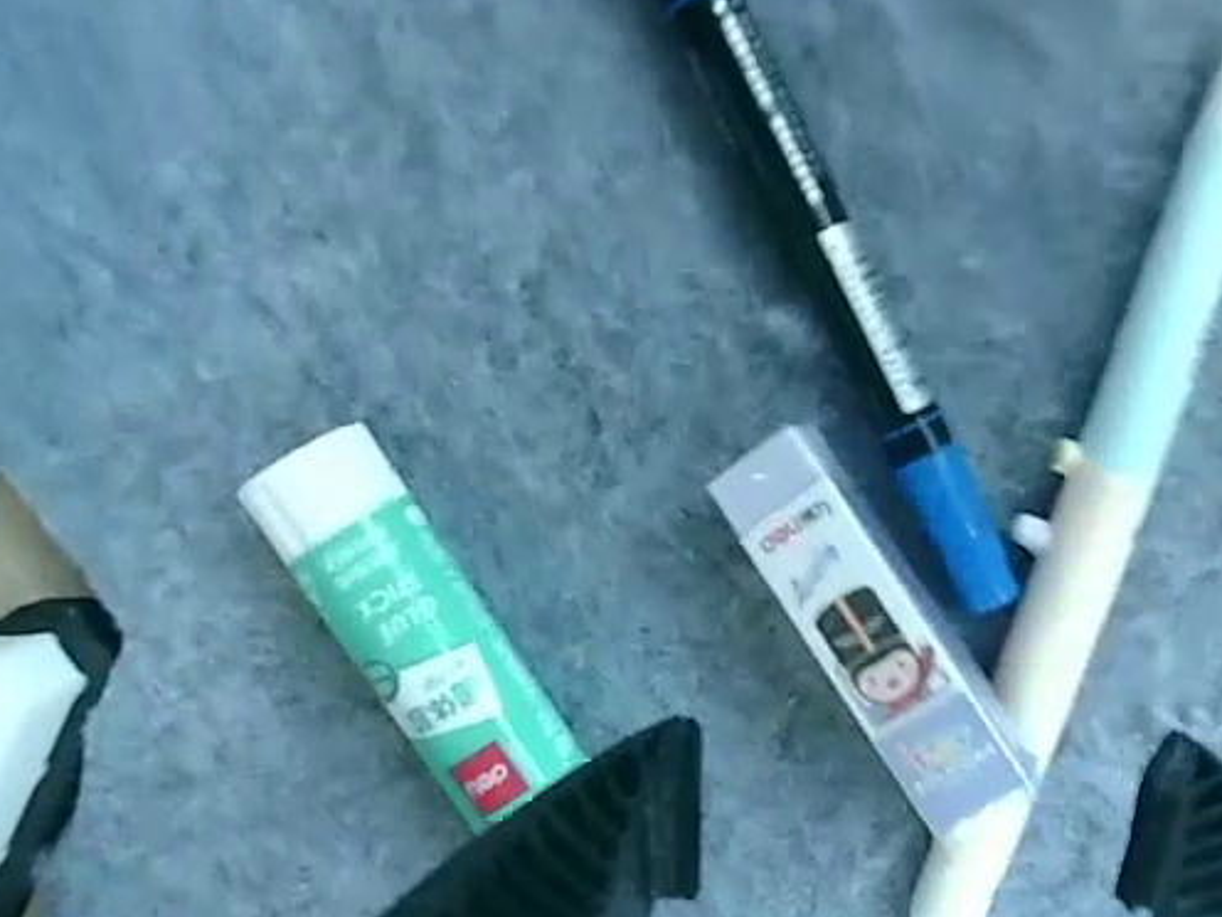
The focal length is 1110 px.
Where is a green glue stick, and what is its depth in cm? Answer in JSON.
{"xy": [405, 619], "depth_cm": 15.7}
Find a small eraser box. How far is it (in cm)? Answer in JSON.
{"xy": [873, 632], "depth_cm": 15.9}
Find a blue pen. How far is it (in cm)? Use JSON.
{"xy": [824, 250], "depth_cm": 15.9}
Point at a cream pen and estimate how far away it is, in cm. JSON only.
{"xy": [1132, 447], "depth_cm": 16.2}
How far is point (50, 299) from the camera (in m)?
0.16
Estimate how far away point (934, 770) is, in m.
0.16
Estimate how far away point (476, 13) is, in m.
0.16
